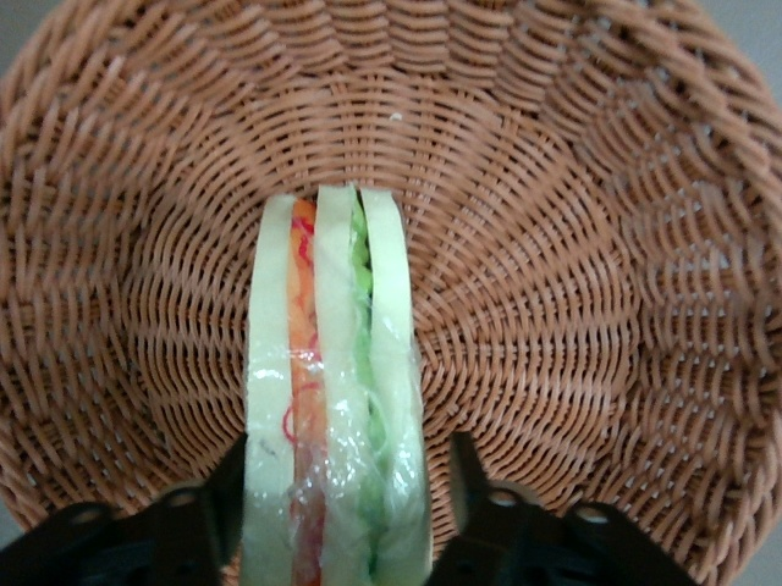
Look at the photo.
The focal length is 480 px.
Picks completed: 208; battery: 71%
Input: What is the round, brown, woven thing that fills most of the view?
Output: A wicker basket
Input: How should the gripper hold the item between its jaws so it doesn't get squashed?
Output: Grip it gently and evenly from both sides, since soft bread and fillings crush easily.
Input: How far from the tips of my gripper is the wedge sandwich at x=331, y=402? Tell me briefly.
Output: About 4.1cm straight-line.
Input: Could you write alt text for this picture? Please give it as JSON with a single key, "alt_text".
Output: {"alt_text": "A plastic-wrapped sandwich between two black gripper jaws, seen from above a round brown wicker basket."}
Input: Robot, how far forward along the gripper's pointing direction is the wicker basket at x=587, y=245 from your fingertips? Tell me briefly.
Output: Approximately 2.9cm.
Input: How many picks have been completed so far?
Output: So far, 208 picks have been completed.
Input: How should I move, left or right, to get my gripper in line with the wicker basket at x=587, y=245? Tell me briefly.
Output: Hmm, right.
